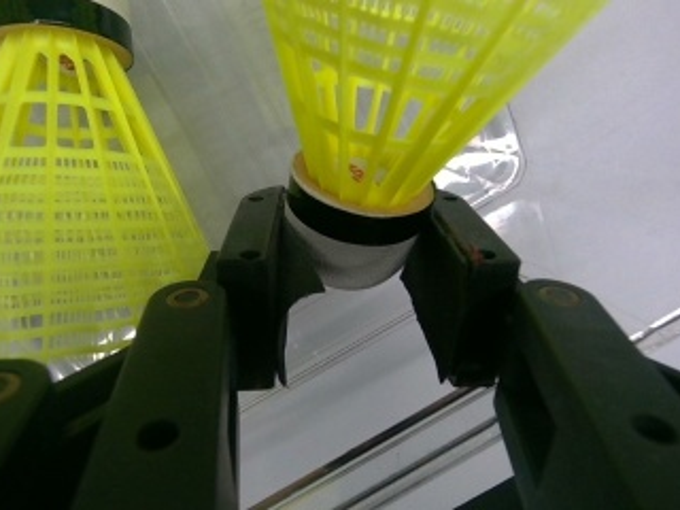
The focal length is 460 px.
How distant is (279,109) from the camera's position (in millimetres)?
123

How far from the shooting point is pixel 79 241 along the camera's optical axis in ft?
0.27

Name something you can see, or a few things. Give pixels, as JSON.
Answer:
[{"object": "yellow shuttlecock", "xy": [396, 96]}]

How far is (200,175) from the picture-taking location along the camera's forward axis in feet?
0.40

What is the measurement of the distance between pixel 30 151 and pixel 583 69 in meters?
0.15

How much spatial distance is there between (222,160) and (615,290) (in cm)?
14.4

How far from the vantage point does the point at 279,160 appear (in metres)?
0.13

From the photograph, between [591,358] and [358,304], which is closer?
[591,358]

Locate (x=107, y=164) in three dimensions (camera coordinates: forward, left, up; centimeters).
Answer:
(8.3, 4.3, 1.7)

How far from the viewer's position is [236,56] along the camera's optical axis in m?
0.12

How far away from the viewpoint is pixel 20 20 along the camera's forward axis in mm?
79

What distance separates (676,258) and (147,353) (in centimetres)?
18.6

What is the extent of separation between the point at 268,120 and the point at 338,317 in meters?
0.06

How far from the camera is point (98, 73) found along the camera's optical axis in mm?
85

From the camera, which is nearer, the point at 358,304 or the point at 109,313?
the point at 109,313

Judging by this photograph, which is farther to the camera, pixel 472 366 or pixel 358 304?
pixel 358 304

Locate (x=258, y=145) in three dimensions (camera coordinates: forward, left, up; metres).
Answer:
(0.124, 0.022, 0.030)

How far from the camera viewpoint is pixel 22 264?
0.08 meters
